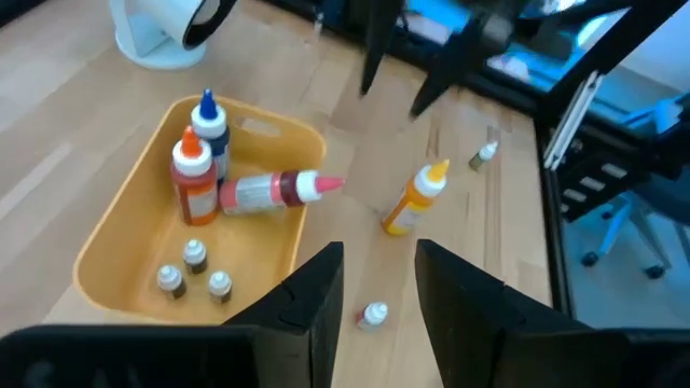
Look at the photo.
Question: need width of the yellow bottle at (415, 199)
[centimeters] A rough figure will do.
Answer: 3 centimeters

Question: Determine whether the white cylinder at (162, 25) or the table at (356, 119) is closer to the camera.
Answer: The white cylinder

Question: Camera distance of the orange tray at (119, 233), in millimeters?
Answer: 256 millimeters

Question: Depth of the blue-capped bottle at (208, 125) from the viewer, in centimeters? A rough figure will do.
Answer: 29 centimeters

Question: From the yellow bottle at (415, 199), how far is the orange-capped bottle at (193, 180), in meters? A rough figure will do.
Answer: 0.20 meters

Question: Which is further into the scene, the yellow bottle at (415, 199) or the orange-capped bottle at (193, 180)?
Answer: The yellow bottle

